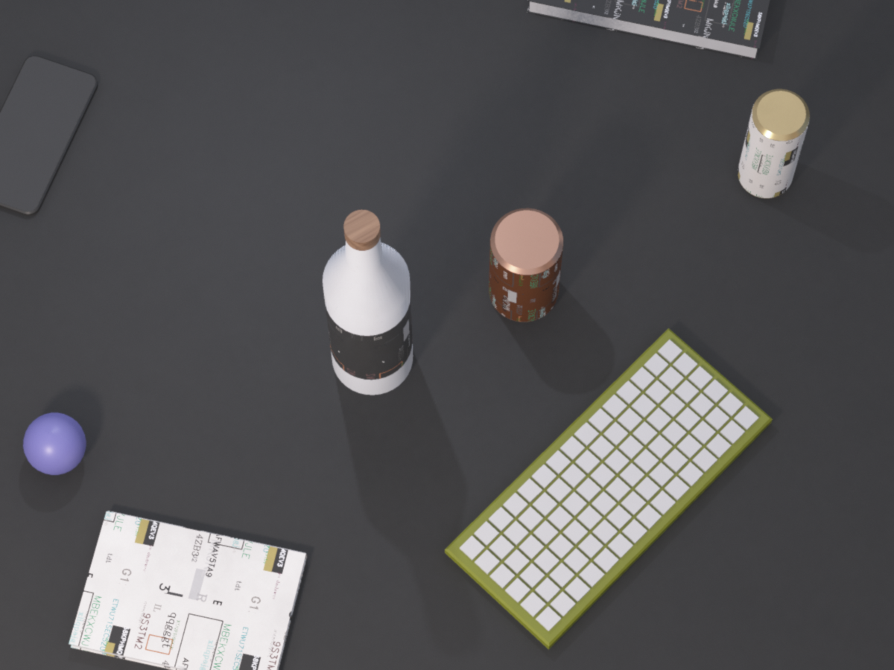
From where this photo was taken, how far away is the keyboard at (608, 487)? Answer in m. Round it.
That's 2.3 m.
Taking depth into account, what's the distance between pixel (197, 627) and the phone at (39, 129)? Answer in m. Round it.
It comes to 0.5 m.
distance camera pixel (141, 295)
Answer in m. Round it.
It's roughly 2.4 m from the lens.
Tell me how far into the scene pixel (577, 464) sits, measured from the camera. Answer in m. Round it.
Roughly 2.3 m.
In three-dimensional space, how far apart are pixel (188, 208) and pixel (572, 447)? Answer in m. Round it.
About 0.4 m, straight-line.
